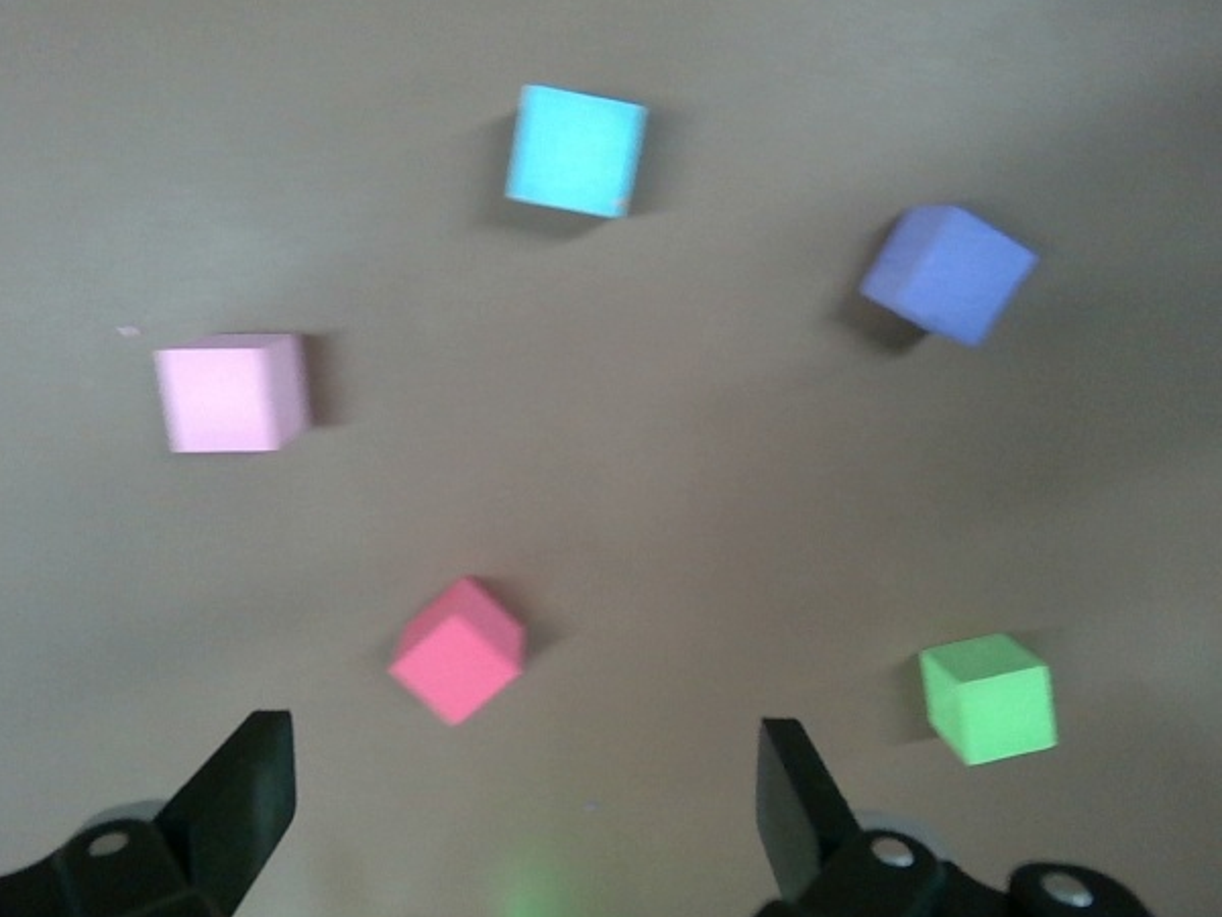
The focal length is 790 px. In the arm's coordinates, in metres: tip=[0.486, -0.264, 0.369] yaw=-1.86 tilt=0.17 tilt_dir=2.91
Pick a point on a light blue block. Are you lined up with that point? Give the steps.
Light blue block: pixel (577, 145)
Going straight down, the gripper lands at: (554, 408)
Gap right in the picture ~ 0.017 m
Gap up in the picture ~ 0.156 m
Picture right, in the arm's axes = (cos(yaw), sin(yaw)) = (cos(-1.86), sin(-1.86)) = (-0.285, -0.958)
Picture up, in the arm's axes = (-sin(yaw), cos(yaw)) = (0.958, -0.285)
Move = gap right * picture right + gap up * picture up = 0.017 * (-0.285, -0.958) + 0.156 * (0.958, -0.285) = (0.145, -0.061) m
Target = tip + move = (0.486, -0.264) + (0.145, -0.061) = (0.631, -0.325) m
Distance to move = sqrt(0.145**2 + (-0.061)**2) = 0.157 m
Lined up (within 0.02 m)? 0.157 >= 0.02, so no
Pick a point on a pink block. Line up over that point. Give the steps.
Pink block: pixel (459, 653)
Going straight down, the gripper lands at: (554, 408)
Gap right in the picture ~ -0.065 m
Gap up in the picture ~ -0.149 m
Picture right, in the arm's axes = (cos(yaw), sin(yaw)) = (cos(-1.86), sin(-1.86)) = (-0.285, -0.958)
Picture up, in the arm's axes = (-sin(yaw), cos(yaw)) = (0.958, -0.285)
Move = gap right * picture right + gap up * picture up = -0.065 * (-0.285, -0.958) + (-0.149) * (0.958, -0.285) = (-0.124, 0.105) m
Target = tip + move = (0.486, -0.264) + (-0.124, 0.105) = (0.362, -0.159) m
Distance to move = sqrt((-0.124)**2 + 0.105**2) = 0.162 m
Lined up already (within 0.02 m)? 0.162 >= 0.02, so no
